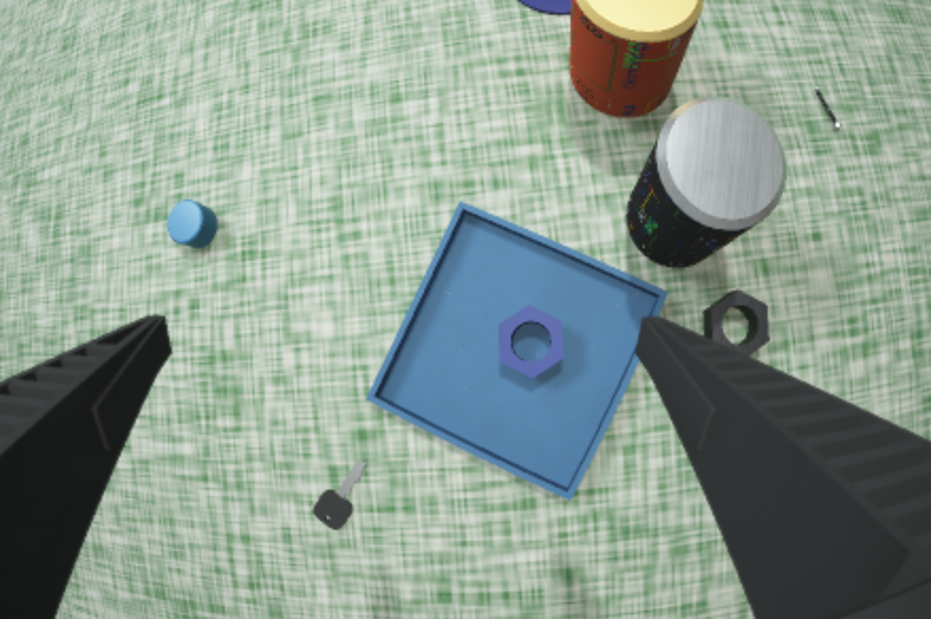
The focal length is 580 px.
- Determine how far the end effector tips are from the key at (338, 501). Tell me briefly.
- I estimate 303 mm.
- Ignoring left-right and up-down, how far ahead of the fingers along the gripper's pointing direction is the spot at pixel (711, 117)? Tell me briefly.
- 149 mm forward.
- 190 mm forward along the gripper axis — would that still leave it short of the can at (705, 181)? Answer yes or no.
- no
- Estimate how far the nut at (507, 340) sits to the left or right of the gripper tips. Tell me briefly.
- 61 mm to the right, roughly.
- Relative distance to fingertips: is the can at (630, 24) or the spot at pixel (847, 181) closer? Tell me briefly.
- The can at (630, 24) sits closer.
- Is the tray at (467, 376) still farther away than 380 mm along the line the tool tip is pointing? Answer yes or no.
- no
